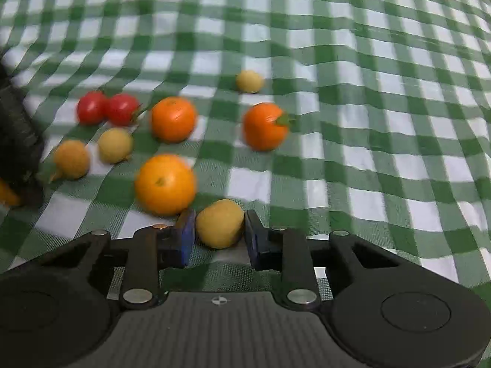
Question: Would carrying the yellow-brown round fruit at (249, 81) to the small yellow-brown fruit at (114, 145) move it farther from the camera or closer to the camera?
(A) closer
(B) farther
Answer: A

Question: Which way must the yellow-brown round fruit at (249, 81) move to reach the green-and-white checked cloth at (377, 20), left or right?
(A) right
(B) left
Answer: A

Question: Which way does the green-and-white checked cloth at (377, 20) have to go in the picture to reach the small yellow-brown fruit at (114, 145)? Up or down?
(A) down
(B) up
Answer: A

Question: Does the yellow-brown round fruit at (249, 81) measure less than 6.3cm in width?
(A) Yes
(B) No
Answer: A

Question: The small yellow-brown fruit at (114, 145) stays put while the green-and-white checked cloth at (377, 20) is moved to it. Is that move closer to the camera or farther from the camera?
(A) closer
(B) farther
Answer: A

Question: Tell me whether the green-and-white checked cloth at (377, 20) is left or right of the small yellow-brown fruit at (114, 145) in the image.
(A) left
(B) right
Answer: B

Question: Measured from the green-and-white checked cloth at (377, 20), is the yellow-brown round fruit at (249, 81) up or down in the camera frame?
(A) down
(B) up
Answer: A

